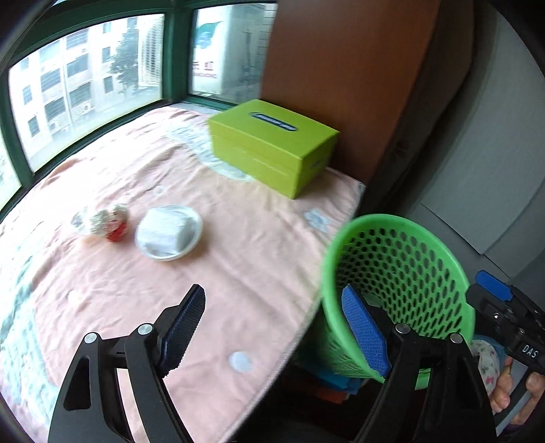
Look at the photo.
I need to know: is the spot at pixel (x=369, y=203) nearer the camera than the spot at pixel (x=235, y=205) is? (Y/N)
N
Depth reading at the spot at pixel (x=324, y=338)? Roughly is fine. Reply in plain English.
Roughly 0.28m from the viewpoint.
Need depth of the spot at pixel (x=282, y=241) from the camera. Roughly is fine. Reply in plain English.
Around 0.30m.
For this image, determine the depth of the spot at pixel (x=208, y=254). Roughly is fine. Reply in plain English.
It's roughly 0.27m from the lens.
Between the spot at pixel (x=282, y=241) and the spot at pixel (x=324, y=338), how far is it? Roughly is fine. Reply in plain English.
Roughly 0.16m.
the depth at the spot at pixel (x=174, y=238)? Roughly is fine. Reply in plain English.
Depth: 0.24m.
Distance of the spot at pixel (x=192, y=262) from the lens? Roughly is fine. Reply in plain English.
0.25m from the camera.
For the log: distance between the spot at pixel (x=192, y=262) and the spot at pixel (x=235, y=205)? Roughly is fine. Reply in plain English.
Around 0.12m.
